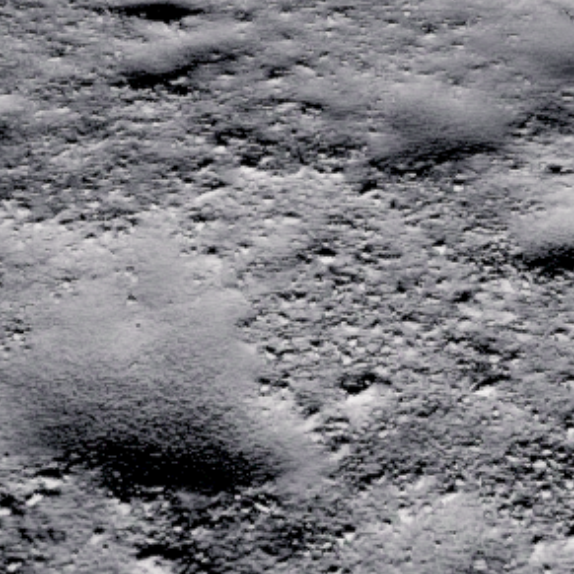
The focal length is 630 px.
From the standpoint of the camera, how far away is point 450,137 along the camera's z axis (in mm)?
4038

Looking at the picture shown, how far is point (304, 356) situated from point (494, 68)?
9.30ft

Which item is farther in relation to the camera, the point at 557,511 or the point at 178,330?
the point at 178,330

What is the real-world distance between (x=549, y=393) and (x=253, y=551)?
148 cm

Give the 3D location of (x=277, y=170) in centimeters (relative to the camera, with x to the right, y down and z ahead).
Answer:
(-5, -72, 393)

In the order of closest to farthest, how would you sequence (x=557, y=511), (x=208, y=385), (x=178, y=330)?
(x=557, y=511), (x=208, y=385), (x=178, y=330)

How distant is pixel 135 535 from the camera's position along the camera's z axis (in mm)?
2589

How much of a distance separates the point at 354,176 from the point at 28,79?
270 cm

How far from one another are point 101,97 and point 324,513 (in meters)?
3.42

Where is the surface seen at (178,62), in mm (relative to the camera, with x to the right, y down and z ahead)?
(-826, -1733, 4906)

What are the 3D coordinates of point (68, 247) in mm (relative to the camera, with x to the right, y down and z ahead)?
(-1228, -222, 3620)

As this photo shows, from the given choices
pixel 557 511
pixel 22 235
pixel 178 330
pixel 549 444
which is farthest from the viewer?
pixel 22 235

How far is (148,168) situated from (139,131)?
437 millimetres

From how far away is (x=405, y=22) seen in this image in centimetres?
510

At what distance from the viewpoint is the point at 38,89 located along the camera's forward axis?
4.75 m

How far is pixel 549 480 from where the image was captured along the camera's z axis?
102 inches

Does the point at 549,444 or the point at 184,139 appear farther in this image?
the point at 184,139

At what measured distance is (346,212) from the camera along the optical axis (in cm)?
367

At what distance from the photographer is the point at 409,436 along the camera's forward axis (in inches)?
109

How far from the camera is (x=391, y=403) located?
288 centimetres

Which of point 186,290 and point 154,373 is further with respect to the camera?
point 186,290

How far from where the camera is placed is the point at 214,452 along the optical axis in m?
2.79

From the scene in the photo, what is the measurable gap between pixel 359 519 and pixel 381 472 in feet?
0.74
